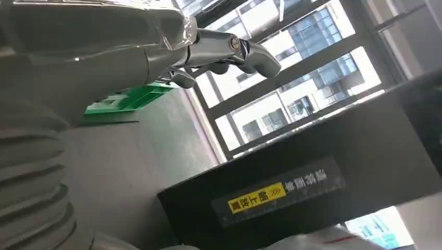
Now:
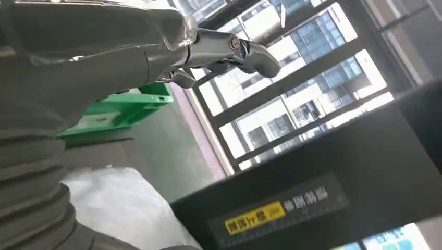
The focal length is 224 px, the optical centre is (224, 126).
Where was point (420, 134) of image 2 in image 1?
[414, 121]
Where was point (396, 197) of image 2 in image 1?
[389, 178]
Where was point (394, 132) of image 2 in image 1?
[390, 118]
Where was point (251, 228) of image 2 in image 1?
[253, 207]
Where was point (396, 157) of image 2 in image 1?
[391, 141]
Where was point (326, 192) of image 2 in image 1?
[325, 174]
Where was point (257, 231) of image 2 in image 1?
[259, 210]
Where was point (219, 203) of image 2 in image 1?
[223, 184]
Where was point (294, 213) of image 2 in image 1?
[295, 193]
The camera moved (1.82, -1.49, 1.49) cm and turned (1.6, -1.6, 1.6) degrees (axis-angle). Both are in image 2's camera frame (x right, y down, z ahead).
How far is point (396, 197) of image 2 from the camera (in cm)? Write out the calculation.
Match in image 1: (389, 178)
Lens distortion: small
With the camera's turn undone = (389, 178) rotated by (-1.6, 1.6, -1.6) degrees = (402, 181)
Disparity in y = 181 − 197 = -16 px
Pixels from centre = 181 − 126 = 55 px
Depth = (focal length × move down − pixels from centre × move ahead) ÷ disparity = (224 × (-1.49) − 55 × 1.49) ÷ (-16) = (-333.76 − 81.95) ÷ (-16) = -415.71 ÷ (-16) = 26.0 cm
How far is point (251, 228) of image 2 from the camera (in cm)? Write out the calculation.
Match in image 1: (253, 207)
Lens distortion: small
With the camera's turn undone = (253, 207) rotated by (-1.6, 1.6, -1.6) degrees = (262, 214)
Disparity in y = 214 − 228 = -14 px
Pixels from centre = 214 − 126 = 88 px
Depth = (focal length × move down − pixels from centre × move ahead) ÷ disparity = (224 × (-1.49) − 88 × 1.49) ÷ (-14) = (-333.76 − 131.12) ÷ (-14) = -464.88 ÷ (-14) = 33.2 cm
